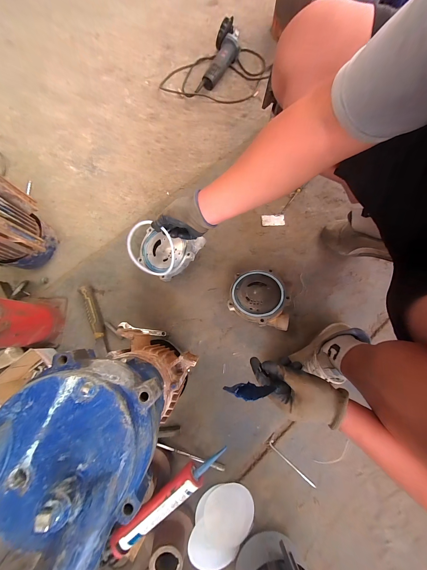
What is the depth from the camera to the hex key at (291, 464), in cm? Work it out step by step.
Edges: (269, 440), (314, 488)
True size parallel to the image plane ≈ 17.8 cm
Size in the image = √((314 − 269)² + (488 − 440)²) = 66 px
Focal length ≈ 210 px
Depth = focal length × true size / size in the image = 210 × 17.8 / 66 = 56.6 cm
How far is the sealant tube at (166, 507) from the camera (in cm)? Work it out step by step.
Edges: (111, 552), (225, 446)
True size parallel to the image plane ≈ 36.9 cm
Size in the image = √((225 − 111)² + (552 − 446)²) = 156 px
Depth = focal length × true size / size in the image = 210 × 36.9 / 156 = 49.7 cm
